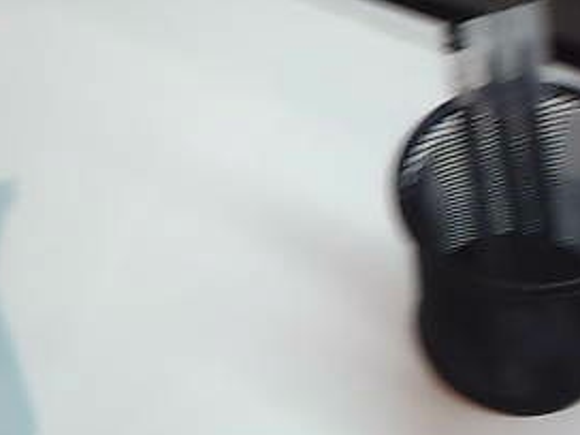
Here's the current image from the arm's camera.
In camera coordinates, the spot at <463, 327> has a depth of 14.7 inches.
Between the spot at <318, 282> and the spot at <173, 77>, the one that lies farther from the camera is the spot at <173, 77>.
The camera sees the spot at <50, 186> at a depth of 19.8 inches.
